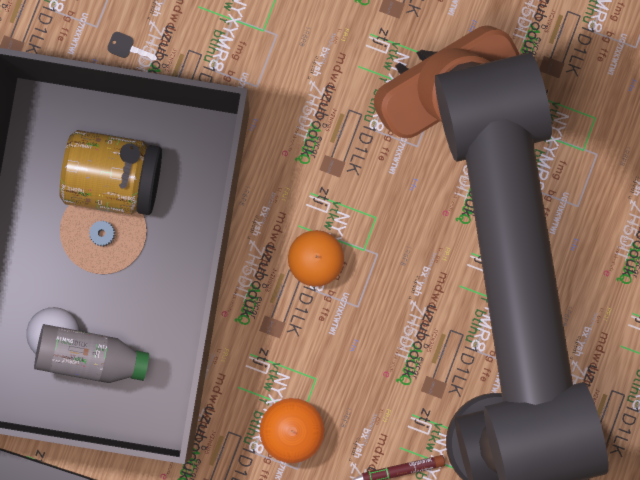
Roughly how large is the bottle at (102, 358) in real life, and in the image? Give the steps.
Physical size ~ 11.5 cm
Edge pixels: (37, 346), (146, 366)
Size in pixels = sqrt((146 - 37)**2 + (366 - 346)**2) = 111 px
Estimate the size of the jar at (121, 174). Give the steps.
Physical size ~ 10.2 cm
Edge pixels: (62, 165), (158, 181)
Size in pixels = sqrt((158 - 62)**2 + (181 - 165)**2) = 97 px
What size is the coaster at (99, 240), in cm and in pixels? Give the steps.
Physical size ~ 9.0 cm
Edge pixels: (60, 237), (143, 245)
Size in pixels = sqrt((143 - 60)**2 + (245 - 237)**2) = 83 px
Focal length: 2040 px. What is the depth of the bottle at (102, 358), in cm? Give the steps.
Depth = focal length * physical size / size in pixels = 2040 * 11.5 / 111 = 211.4 cm
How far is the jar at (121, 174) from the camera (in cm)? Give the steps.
Depth = focal length * physical size / size in pixels = 2040 * 10.2 / 97 = 214.5 cm
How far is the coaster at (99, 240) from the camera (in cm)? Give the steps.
Depth = focal length * physical size / size in pixels = 2040 * 9.0 / 83 = 221.2 cm
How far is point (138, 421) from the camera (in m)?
2.192
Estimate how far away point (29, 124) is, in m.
2.212
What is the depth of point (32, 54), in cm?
204.9
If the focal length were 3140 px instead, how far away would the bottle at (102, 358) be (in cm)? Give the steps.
Depth = focal length * physical size / size in pixels = 3140 * 11.5 / 111 = 325.3 cm
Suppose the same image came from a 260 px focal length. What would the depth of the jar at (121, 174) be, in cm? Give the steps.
Depth = focal length * physical size / size in pixels = 260 * 10.2 / 97 = 27.3 cm
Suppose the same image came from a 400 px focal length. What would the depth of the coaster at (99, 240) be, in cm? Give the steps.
Depth = focal length * physical size / size in pixels = 400 * 9.0 / 83 = 43.4 cm
